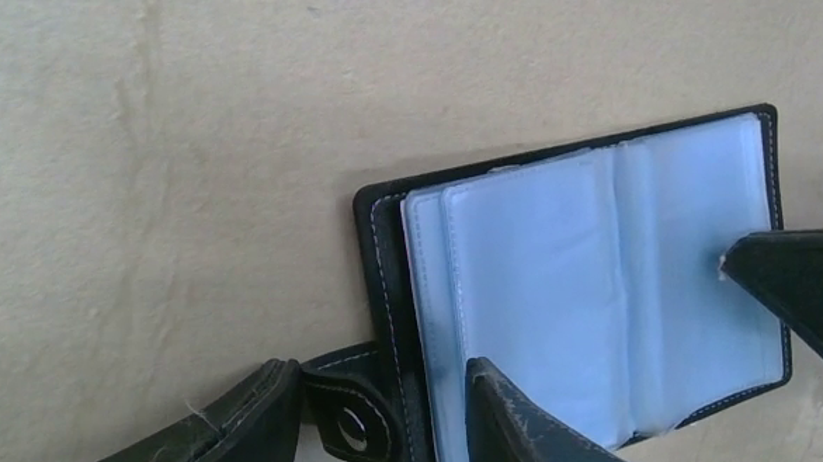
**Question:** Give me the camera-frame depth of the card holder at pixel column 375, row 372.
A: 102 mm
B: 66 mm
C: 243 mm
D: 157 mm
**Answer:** D

